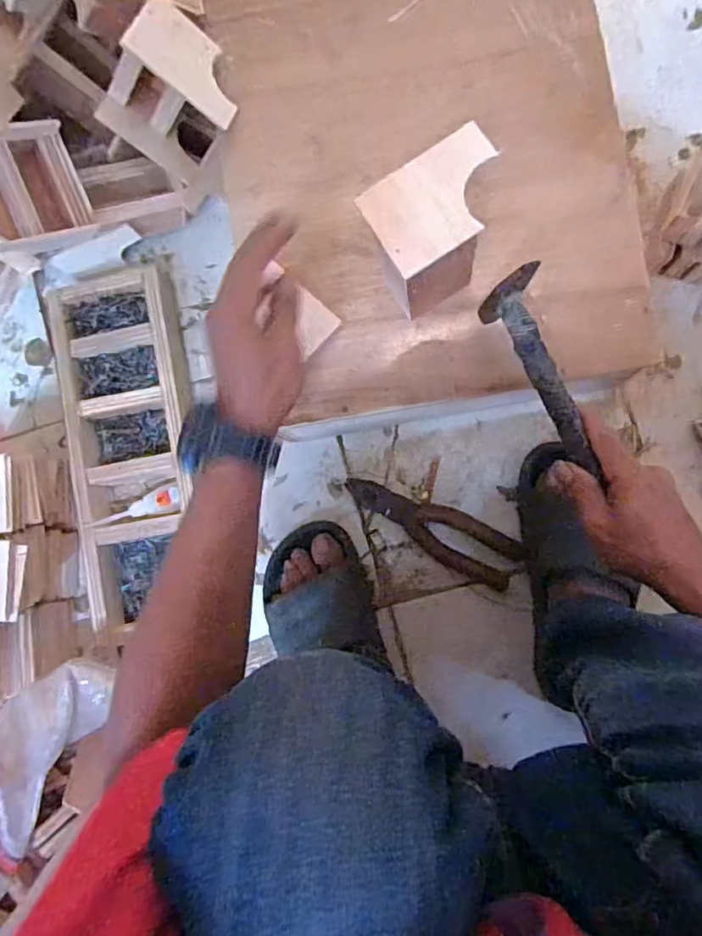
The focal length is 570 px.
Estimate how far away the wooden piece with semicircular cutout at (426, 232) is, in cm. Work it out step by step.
Opposite edges: (374, 235), (498, 154)
Physical size ~ 11.8 cm
Apparent size = sqrt((498 - 374)**2 + (235 - 154)**2) = 148 px
Distance from the camera = focal length * physical size / apparent size = 570 * 11.8 / 148 = 45.4 cm
